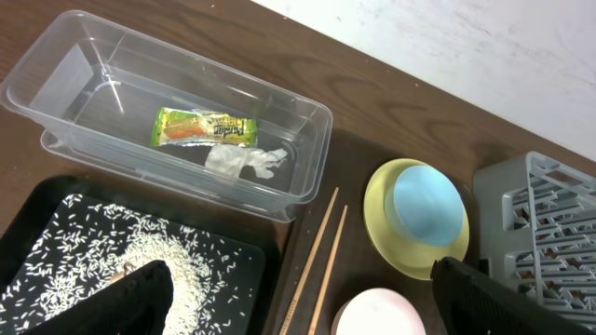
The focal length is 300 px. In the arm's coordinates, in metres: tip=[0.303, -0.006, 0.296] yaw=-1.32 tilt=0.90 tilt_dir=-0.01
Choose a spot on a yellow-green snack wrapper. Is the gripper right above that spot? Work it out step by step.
Yellow-green snack wrapper: pixel (197, 127)
Going straight down, the gripper lands at: (219, 290)
Gap right in the image: about -0.052 m
Gap up in the image: about 0.204 m
Image right, in the arm's axes = (cos(yaw), sin(yaw)) = (cos(-1.32), sin(-1.32)) = (0.248, -0.969)
Image up, in the arm's axes = (-sin(yaw), cos(yaw)) = (0.969, 0.248)
Move = gap right * image right + gap up * image up = -0.052 * (0.248, -0.969) + 0.204 * (0.969, 0.248) = (0.185, 0.101) m
Goal = tip + move = (0.303, -0.006) + (0.185, 0.101) = (0.488, 0.095) m
Distance to move = sqrt(0.185^2 + 0.101^2) = 0.211 m
Lined up (within 0.02 m)? 0.211 >= 0.02, so no
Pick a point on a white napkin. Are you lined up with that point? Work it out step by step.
White napkin: pixel (228, 157)
Going straight down, the gripper lands at: (219, 290)
Gap right in the image: about -0.008 m (as if seen from straight overhead; perspective puts the point's pixel right of the landing spot)
Gap up in the image: about 0.158 m
Image right, in the arm's axes = (cos(yaw), sin(yaw)) = (cos(-1.32), sin(-1.32)) = (0.248, -0.969)
Image up, in the arm's axes = (-sin(yaw), cos(yaw)) = (0.969, 0.248)
Move = gap right * image right + gap up * image up = -0.008 * (0.248, -0.969) + 0.158 * (0.969, 0.248) = (0.151, 0.047) m
Goal = tip + move = (0.303, -0.006) + (0.151, 0.047) = (0.454, 0.041) m
Distance to move = sqrt(0.151^2 + 0.047^2) = 0.158 m
Lined up (within 0.02 m)? 0.158 >= 0.02, so no
